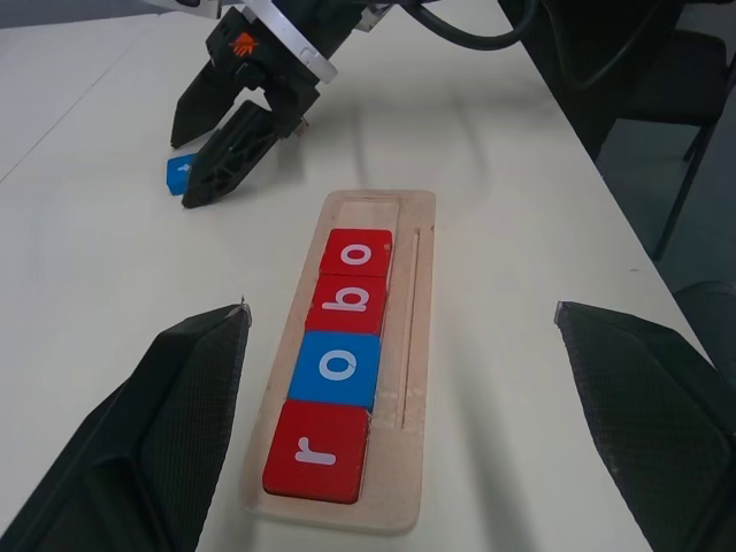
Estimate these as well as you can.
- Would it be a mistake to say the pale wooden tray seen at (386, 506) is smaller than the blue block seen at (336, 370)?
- Yes.
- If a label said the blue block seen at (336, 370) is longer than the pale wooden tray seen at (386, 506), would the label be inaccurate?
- Yes.
